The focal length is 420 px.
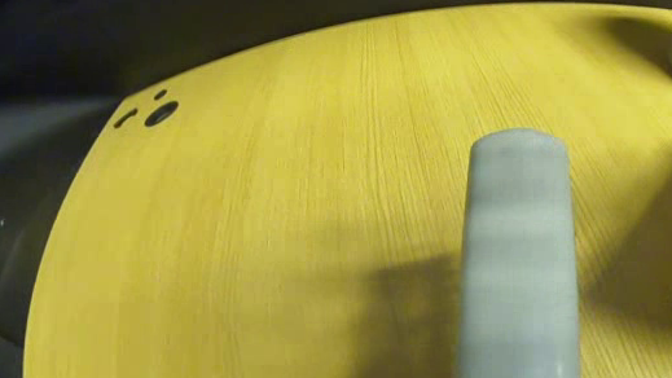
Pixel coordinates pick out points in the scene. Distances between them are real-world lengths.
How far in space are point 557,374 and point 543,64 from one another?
1.286 feet

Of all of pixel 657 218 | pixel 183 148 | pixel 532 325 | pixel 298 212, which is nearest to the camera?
pixel 532 325

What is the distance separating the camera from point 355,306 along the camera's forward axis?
244mm

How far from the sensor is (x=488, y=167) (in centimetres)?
13.4

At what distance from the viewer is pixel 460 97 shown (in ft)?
1.19

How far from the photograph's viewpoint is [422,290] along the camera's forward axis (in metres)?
0.24

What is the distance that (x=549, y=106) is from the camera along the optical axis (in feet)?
1.07

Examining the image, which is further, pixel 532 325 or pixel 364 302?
pixel 364 302

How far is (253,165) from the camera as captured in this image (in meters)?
0.37

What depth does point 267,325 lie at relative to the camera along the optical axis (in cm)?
25.5

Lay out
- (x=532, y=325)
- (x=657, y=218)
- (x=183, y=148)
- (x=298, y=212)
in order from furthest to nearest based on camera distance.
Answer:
(x=183, y=148) → (x=298, y=212) → (x=657, y=218) → (x=532, y=325)

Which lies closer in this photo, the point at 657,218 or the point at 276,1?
the point at 657,218

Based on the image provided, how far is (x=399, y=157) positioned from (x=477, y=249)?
8.42 inches

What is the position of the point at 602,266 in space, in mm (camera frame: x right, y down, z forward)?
(161, 50, 209)

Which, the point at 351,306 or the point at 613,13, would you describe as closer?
the point at 351,306

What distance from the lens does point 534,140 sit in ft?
0.44

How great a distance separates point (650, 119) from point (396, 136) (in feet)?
0.74

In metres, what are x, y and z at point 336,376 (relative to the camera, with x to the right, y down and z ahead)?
(-0.007, 0.117, 0.216)

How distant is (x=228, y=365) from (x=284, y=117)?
0.869 feet

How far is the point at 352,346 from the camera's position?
0.23 m

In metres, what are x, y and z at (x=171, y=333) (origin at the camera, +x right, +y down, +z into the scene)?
(-0.132, 0.105, 0.278)

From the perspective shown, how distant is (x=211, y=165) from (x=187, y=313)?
167 millimetres
